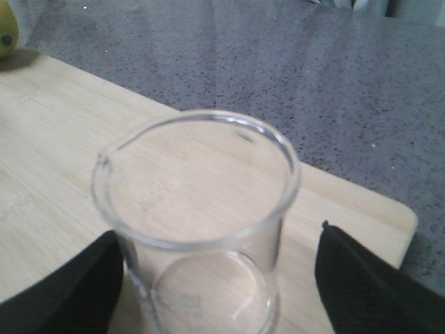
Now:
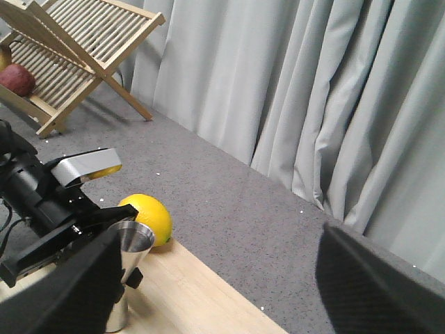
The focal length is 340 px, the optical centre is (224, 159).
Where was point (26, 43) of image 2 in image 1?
out of view
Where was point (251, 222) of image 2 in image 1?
[196, 30]
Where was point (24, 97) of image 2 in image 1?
out of view
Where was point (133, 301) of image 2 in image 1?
out of view
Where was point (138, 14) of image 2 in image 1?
out of view
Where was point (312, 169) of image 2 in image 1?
out of view
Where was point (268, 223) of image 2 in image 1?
[223, 28]
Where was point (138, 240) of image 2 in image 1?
out of view
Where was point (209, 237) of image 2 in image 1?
[119, 54]
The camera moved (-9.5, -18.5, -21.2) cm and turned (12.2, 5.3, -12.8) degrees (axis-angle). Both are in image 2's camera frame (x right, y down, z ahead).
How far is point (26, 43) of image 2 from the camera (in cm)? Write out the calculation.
Same point in image 1: out of view, so can't triangulate
Depth ≈ 94.3 cm
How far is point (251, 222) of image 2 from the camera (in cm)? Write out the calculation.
Same point in image 1: (196, 30)
Lens distortion: small
Without the rotation = (196, 30) rotated by (-12.2, -5.3, 12.8) degrees = (187, 100)
Parallax in y = 100 - 222 = -122 px
Pixels from centre = 100 - 159 = -59 px
Depth = (focal length * move down - pixels from centre * move ahead) / parallax = (340 * (-18.5) - (-59) * (-21.2)) / (-122) = (-6290 - 1250.8) / (-122) = -7540.8 / (-122) = 61.8 cm
